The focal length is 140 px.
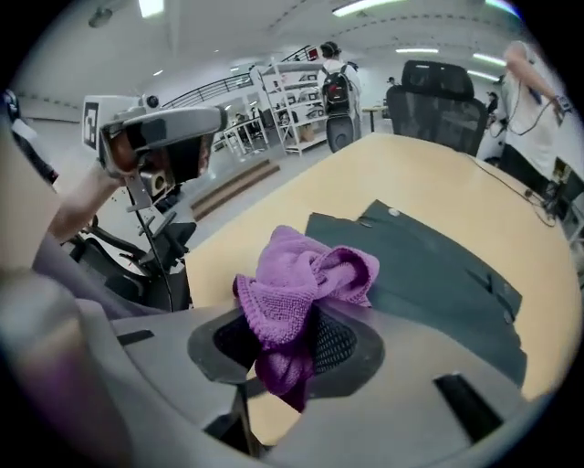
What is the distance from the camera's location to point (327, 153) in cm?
253.3

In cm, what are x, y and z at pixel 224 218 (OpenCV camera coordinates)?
(-100.7, -22.7, 201.7)

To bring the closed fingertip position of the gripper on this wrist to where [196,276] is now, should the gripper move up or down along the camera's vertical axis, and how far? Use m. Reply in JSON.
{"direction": "down", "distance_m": 0.040}

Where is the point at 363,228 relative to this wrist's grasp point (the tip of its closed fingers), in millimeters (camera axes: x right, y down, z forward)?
(117, -59, 86)

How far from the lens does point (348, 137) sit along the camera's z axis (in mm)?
1214

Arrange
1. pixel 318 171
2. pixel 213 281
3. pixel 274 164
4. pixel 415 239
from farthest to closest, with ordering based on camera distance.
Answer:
pixel 274 164 > pixel 318 171 > pixel 213 281 > pixel 415 239

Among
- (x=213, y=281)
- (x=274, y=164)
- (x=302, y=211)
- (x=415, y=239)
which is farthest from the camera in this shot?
(x=274, y=164)

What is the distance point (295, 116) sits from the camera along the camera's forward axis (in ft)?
8.030

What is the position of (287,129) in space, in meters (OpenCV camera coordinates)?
(-0.047, -2.243, 2.597)

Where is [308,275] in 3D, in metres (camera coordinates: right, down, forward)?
(0.012, 0.028, 0.088)

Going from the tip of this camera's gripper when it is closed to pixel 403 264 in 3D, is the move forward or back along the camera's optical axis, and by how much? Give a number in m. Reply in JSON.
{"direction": "forward", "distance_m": 0.035}

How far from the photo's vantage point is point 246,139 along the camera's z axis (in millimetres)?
3939

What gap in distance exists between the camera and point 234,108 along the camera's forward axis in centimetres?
359.0

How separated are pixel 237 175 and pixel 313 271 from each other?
9.591 feet

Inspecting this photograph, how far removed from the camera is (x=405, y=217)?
0.194 meters

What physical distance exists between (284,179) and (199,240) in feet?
5.449

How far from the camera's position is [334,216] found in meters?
0.256

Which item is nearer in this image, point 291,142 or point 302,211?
point 302,211

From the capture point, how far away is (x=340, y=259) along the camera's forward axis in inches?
3.85

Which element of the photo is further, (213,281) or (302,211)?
(302,211)

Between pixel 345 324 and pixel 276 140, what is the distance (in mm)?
4492

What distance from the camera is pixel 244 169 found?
106.53 inches

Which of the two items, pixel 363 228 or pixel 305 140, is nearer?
pixel 363 228

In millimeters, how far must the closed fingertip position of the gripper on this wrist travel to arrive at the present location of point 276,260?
32

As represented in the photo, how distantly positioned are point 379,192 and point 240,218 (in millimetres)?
334

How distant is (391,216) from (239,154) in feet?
14.817

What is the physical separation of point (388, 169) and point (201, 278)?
1.747ft
